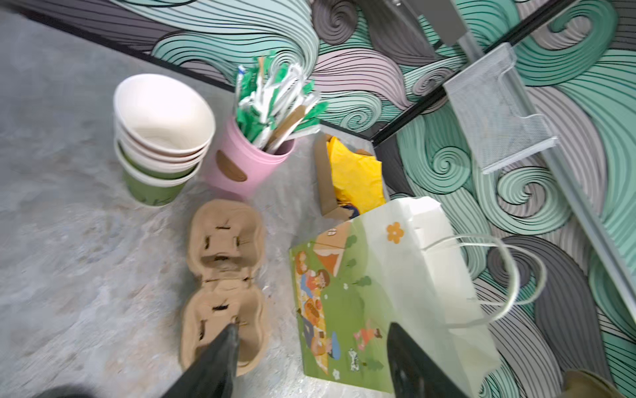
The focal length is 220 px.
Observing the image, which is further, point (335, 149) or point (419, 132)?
point (419, 132)

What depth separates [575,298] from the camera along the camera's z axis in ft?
1.713

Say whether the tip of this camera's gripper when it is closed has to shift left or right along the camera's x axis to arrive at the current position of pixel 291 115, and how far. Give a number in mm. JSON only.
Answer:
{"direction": "left", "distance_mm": 27}

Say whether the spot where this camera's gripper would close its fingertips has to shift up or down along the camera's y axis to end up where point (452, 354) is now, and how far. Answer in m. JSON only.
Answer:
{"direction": "down", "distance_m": 0.090}

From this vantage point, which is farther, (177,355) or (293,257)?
(293,257)

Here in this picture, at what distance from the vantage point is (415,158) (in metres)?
0.813

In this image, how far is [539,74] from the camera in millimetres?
574

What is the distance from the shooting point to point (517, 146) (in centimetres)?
54.7

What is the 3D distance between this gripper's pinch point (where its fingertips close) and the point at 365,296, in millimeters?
226

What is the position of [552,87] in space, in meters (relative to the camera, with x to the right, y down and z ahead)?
(0.597, -0.276, 0.557)

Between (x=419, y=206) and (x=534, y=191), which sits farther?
(x=534, y=191)

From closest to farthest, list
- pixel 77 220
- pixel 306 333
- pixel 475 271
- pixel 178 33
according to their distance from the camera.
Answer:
pixel 77 220, pixel 306 333, pixel 178 33, pixel 475 271

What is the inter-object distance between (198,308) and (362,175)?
0.520 m

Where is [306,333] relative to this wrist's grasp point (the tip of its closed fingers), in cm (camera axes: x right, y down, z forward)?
(-1.1, 16.1, 30.0)

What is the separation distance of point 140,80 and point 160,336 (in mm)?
287

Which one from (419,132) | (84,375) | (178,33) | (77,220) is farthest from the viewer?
(419,132)

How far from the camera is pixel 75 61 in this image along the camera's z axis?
1.143 ft

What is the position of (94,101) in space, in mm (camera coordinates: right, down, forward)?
(-338, -149, 344)

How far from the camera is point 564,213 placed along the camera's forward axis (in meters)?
0.537

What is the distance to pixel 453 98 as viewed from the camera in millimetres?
643

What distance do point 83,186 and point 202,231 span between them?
0.167 meters

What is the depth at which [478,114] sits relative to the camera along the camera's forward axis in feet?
1.973

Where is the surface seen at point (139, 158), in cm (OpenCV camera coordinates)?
(-17.4, -4.4, 22.2)

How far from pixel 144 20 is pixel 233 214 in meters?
0.375

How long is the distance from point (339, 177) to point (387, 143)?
0.421 metres

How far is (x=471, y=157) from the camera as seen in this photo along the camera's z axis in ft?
2.242

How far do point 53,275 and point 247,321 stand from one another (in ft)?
0.752
